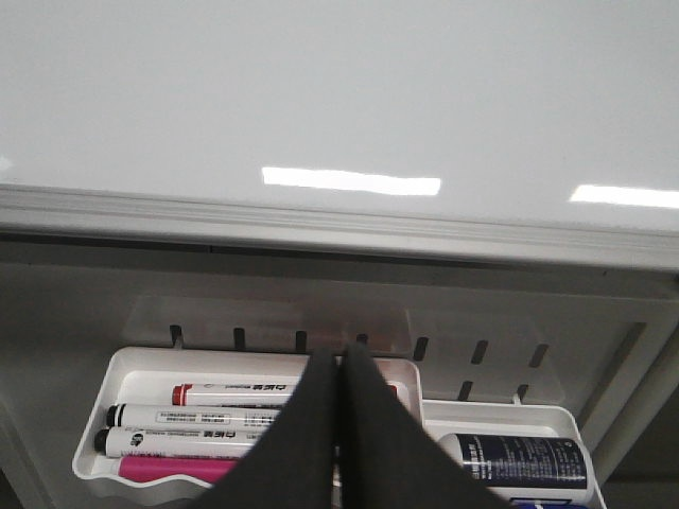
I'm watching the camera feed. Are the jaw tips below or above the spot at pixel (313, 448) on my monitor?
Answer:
above
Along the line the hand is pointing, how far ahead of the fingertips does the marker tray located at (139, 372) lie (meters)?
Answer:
approx. 0.192 m
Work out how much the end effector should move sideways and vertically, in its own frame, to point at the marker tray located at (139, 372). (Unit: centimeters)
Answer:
left: 13.1 cm and down: 12.7 cm
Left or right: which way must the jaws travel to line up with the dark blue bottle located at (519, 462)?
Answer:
right
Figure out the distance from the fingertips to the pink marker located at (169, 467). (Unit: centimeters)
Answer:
approx. 22.4 cm
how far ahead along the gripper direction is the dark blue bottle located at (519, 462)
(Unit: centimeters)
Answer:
approx. 16.1 cm
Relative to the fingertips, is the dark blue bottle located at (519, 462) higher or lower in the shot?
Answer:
lower
